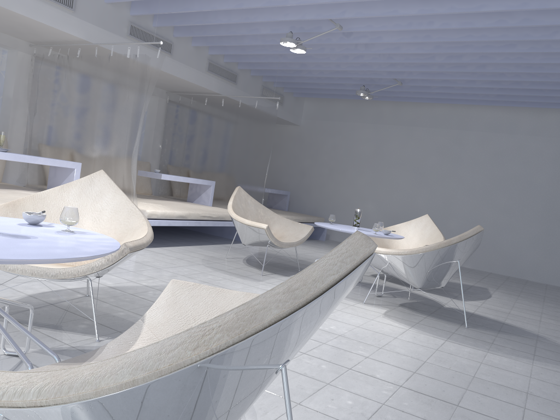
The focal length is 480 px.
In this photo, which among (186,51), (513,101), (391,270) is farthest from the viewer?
(513,101)

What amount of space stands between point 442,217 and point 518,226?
110 centimetres

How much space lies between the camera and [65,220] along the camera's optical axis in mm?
1774

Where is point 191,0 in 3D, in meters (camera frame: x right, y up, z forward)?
(-0.91, 2.14, 4.96)

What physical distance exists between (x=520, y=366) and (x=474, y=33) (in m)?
3.16

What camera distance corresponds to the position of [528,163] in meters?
7.22

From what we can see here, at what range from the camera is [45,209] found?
2649mm

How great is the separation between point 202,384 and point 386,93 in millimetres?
7290

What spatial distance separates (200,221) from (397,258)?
8.43 feet

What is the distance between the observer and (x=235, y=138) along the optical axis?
6766 millimetres

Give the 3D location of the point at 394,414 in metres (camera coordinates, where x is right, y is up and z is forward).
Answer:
(0.45, -0.80, 1.91)

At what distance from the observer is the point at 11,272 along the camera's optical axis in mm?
2149

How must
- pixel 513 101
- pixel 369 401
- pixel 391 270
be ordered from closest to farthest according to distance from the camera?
1. pixel 369 401
2. pixel 391 270
3. pixel 513 101

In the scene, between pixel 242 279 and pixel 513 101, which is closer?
pixel 242 279

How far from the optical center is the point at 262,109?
656 centimetres

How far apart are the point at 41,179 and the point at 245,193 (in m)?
2.33

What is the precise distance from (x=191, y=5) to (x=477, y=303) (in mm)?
4095

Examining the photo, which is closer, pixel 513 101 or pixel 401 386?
pixel 401 386

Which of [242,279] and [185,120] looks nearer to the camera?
[242,279]

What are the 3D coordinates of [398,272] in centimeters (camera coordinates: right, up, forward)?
(90, -47, 366)

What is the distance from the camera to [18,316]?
2.37 m

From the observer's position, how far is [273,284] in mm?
4069

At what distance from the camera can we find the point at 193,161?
23.4 feet
